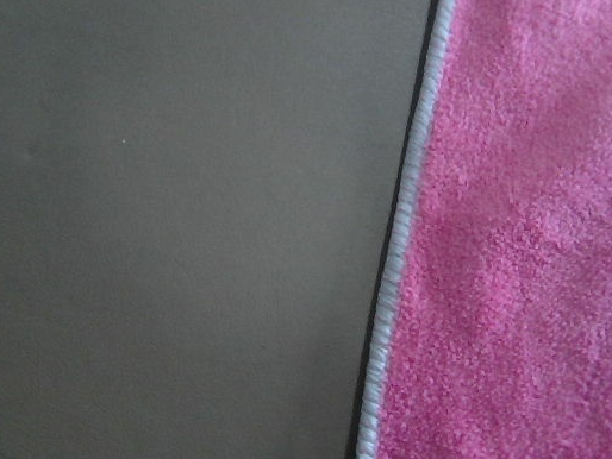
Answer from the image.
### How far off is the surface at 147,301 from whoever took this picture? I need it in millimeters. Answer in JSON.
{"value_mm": 176}

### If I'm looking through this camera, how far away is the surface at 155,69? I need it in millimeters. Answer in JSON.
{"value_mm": 189}

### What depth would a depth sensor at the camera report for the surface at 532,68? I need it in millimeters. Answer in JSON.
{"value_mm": 206}

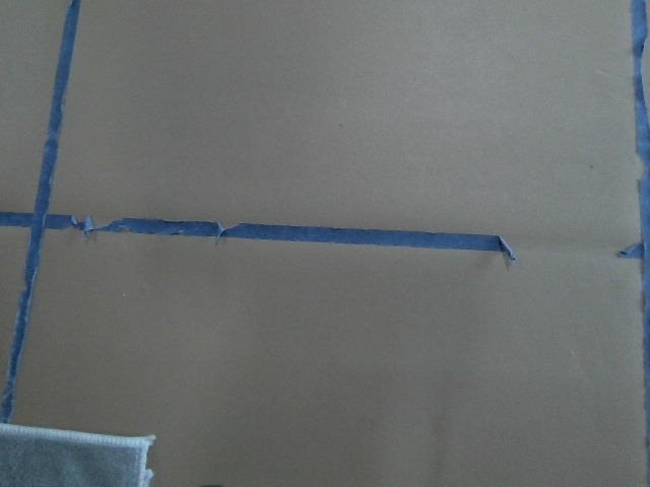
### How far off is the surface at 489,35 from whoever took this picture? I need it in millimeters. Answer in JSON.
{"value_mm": 322}

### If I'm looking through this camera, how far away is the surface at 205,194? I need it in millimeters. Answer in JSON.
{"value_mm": 318}

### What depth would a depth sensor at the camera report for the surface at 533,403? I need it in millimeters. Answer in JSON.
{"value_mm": 282}

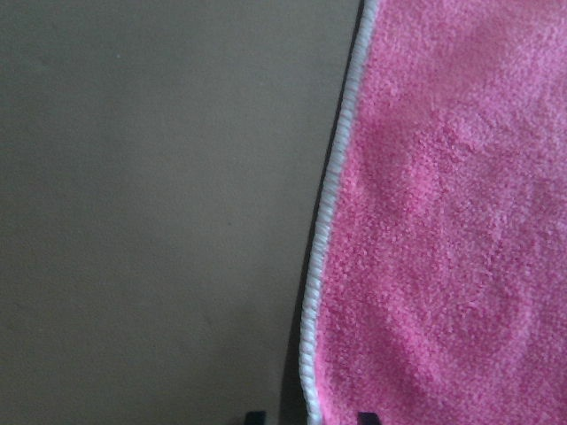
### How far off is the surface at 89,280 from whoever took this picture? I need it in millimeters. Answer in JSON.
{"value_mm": 157}

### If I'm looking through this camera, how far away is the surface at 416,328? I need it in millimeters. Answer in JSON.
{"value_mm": 165}

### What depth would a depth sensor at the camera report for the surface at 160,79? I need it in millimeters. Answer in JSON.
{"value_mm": 168}

